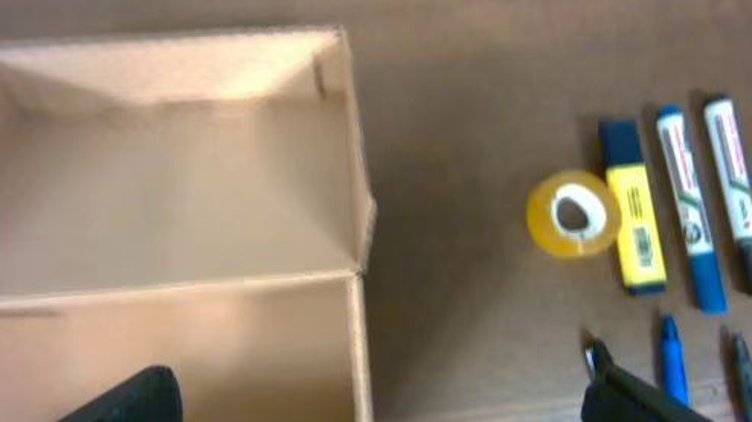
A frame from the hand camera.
**An arrow drawn on the photo from the yellow tape roll to the dark blue cap at [703, 265] points which way horizontally, right or left?**
Right

**To centre the yellow tape roll by extending the frame, which side should I extend, right or left?**
Right

**Looking at a transparency of this image from the side where it reads correctly, is the box at [138, 203] to the left or right?**
Left

**Suppose I mirror this picture across its horizontal axis. Would the dark blue cap at [703, 265] then appear on the left or right?**
Right

